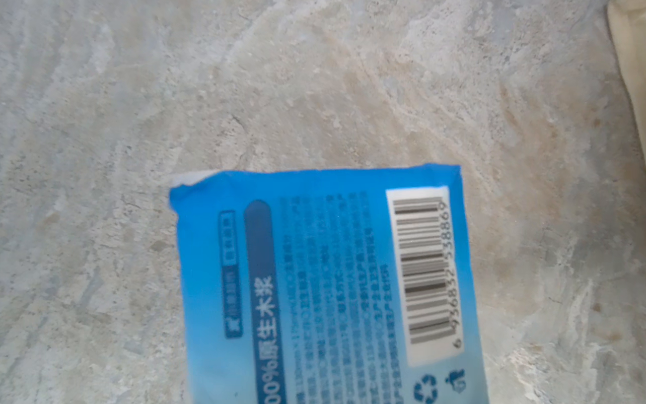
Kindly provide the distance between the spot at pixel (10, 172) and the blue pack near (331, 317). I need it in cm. Approx. 16.4 cm.
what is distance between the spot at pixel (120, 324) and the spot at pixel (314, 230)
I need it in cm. Approx. 11.8 cm.
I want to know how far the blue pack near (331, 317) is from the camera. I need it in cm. Approx. 8.7 cm.
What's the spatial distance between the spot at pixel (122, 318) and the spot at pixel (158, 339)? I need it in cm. Approx. 1.8 cm.
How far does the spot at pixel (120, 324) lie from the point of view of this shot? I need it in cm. Approx. 15.7 cm.
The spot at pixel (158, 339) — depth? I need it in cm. Approx. 15.6 cm.
